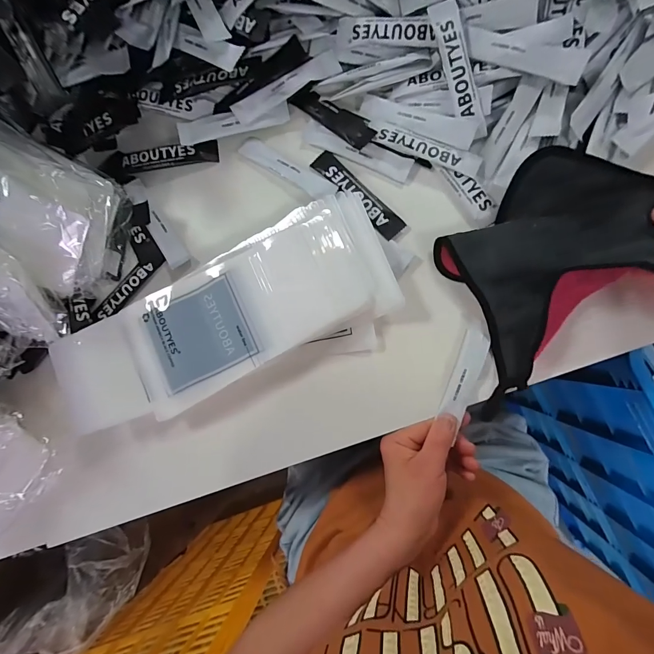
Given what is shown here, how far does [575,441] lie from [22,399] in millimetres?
875

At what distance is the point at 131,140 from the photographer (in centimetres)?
41.0

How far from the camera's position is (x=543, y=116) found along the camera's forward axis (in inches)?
12.52

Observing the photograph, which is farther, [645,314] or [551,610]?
[645,314]

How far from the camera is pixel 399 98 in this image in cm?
35.1

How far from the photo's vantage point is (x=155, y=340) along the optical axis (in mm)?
343

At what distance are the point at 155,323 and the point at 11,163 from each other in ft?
0.574

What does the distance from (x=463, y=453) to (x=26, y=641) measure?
726mm

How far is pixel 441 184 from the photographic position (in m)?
0.347

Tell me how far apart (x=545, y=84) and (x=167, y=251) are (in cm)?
40.8

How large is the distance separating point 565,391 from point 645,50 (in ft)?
1.625

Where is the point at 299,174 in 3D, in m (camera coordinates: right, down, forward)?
(-0.029, -0.162, 0.367)

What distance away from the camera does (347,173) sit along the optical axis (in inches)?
14.08

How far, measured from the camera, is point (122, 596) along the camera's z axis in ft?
1.673

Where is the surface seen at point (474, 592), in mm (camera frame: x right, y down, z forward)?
(96, 173, 225)

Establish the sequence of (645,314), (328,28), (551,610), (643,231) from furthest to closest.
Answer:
(328,28), (645,314), (643,231), (551,610)

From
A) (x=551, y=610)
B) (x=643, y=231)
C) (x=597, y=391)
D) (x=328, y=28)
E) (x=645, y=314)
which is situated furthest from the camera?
(x=597, y=391)

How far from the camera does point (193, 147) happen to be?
0.386 metres

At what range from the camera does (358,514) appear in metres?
0.368

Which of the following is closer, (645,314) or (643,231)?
(643,231)

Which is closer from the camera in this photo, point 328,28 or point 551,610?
point 551,610

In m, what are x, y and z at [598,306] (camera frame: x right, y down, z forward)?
(0.250, -0.019, 0.318)

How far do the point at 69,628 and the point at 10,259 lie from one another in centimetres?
53.1
